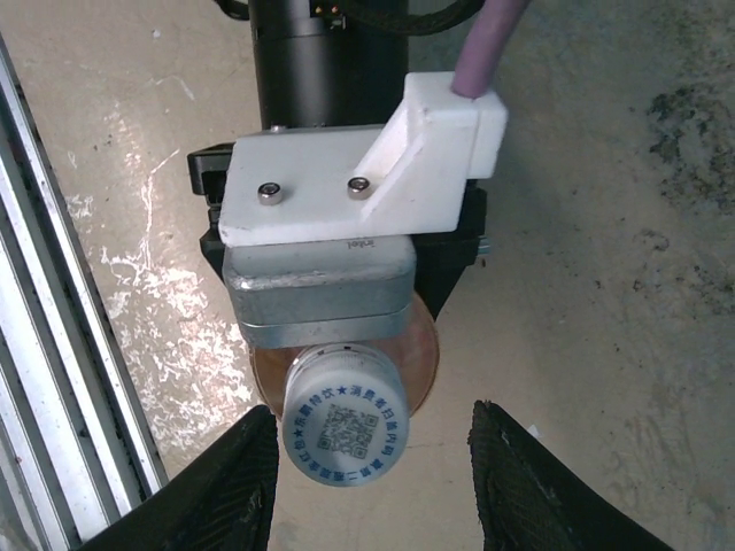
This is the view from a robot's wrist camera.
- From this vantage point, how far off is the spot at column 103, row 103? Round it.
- 0.28 meters
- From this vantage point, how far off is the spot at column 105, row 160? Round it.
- 0.28 meters
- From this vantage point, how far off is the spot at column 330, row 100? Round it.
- 0.15 meters
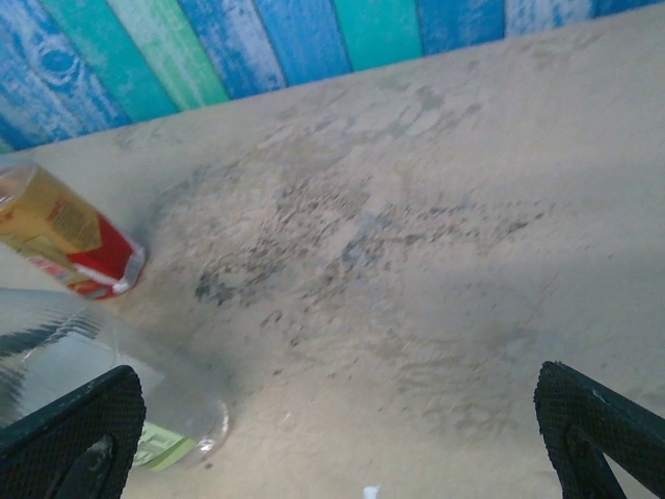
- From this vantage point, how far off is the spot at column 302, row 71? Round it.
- 0.56 meters
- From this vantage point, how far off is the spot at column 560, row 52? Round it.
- 0.42 meters
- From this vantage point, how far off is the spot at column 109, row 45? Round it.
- 0.57 meters
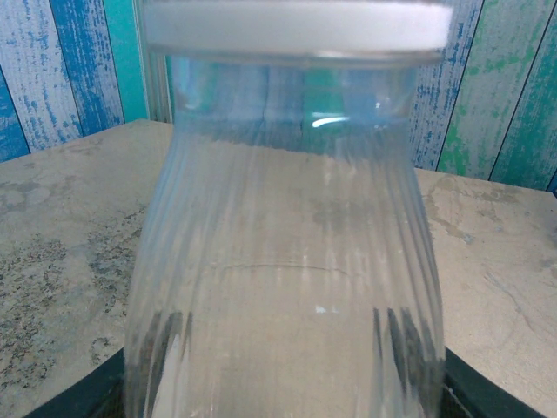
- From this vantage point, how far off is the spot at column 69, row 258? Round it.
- 0.29 meters
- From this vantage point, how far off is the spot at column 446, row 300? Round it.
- 0.27 meters
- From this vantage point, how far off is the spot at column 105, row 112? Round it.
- 0.62 meters
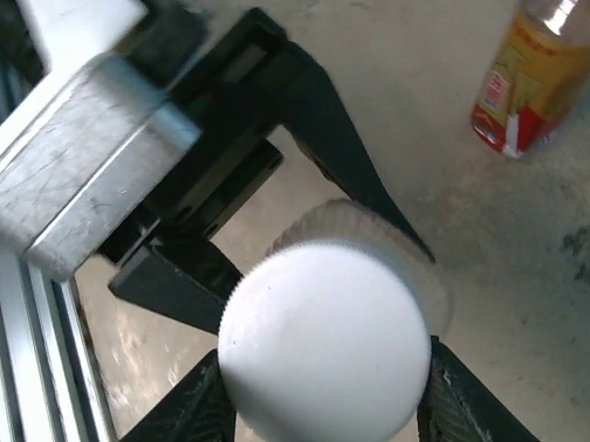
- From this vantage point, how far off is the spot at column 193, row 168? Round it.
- 0.15 meters
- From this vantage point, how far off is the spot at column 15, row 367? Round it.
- 0.38 meters
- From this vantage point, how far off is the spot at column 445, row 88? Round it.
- 0.44 meters
